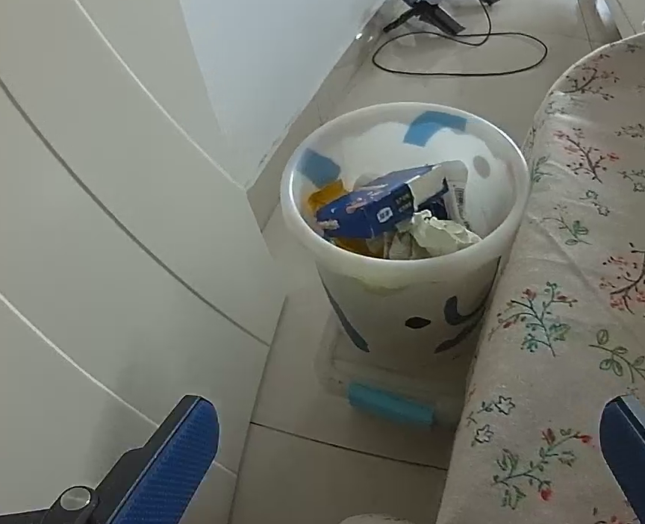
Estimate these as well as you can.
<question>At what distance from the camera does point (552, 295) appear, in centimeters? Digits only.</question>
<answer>22.9</answer>
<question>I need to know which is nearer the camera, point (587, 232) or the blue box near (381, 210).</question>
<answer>point (587, 232)</answer>
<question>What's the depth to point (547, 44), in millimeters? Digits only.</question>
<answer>1027</answer>
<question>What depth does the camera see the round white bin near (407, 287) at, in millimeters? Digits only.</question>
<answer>297</answer>
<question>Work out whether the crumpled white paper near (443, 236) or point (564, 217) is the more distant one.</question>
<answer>crumpled white paper near (443, 236)</answer>
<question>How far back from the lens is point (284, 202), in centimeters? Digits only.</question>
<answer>32.8</answer>
